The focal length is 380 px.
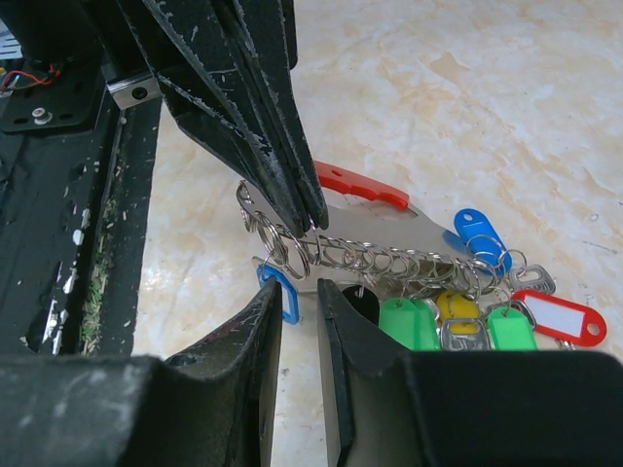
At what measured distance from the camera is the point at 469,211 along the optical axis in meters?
0.24

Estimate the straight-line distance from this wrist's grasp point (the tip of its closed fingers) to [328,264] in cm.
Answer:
1.5

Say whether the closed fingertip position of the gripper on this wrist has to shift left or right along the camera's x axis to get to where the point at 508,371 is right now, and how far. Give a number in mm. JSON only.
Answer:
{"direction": "right", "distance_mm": 21}

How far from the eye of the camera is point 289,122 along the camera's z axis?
117mm

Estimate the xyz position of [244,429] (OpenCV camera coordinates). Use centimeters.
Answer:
(-1.1, 3.3, 6.4)

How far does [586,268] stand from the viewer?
22.6 centimetres

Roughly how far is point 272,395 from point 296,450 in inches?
3.74

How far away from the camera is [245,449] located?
2.70 inches

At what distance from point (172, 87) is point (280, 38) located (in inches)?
2.06

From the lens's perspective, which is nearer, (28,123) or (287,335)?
(287,335)

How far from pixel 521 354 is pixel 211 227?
23.4 centimetres

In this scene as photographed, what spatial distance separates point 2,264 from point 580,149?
1.314 feet

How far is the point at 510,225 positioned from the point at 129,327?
0.819 ft

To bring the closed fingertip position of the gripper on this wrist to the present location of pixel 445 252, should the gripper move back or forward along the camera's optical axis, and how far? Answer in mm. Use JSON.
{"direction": "forward", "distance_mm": 48}

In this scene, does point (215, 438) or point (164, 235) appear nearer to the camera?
point (215, 438)

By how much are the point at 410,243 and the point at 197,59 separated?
125 millimetres

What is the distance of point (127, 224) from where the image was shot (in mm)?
276

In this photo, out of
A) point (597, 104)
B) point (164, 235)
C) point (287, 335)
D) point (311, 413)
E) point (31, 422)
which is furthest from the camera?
point (597, 104)

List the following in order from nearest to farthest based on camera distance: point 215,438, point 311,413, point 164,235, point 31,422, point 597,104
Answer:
point 31,422, point 215,438, point 311,413, point 164,235, point 597,104

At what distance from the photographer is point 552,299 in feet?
0.69

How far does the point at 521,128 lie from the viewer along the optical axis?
11.14 inches

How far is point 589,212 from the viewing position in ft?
0.80

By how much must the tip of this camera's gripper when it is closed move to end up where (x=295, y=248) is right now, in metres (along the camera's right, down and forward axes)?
(-0.003, -0.015, 0.004)

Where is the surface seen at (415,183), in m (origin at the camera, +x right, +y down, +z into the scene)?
(0.071, -0.037, 0.263)

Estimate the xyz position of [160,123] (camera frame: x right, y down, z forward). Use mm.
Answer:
(-121, -91, 304)

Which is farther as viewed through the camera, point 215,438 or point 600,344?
point 600,344

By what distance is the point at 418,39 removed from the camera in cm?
34.2
